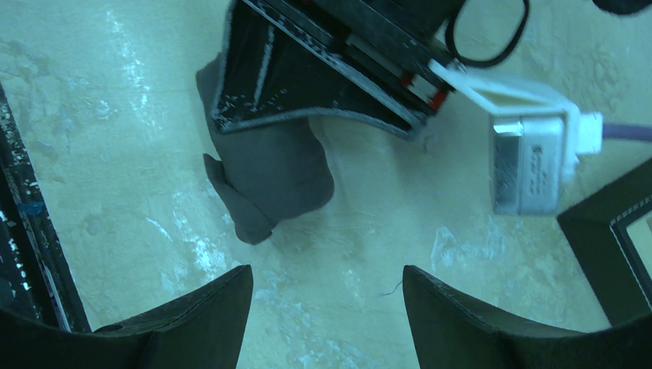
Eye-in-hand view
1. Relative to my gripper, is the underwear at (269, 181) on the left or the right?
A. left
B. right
A
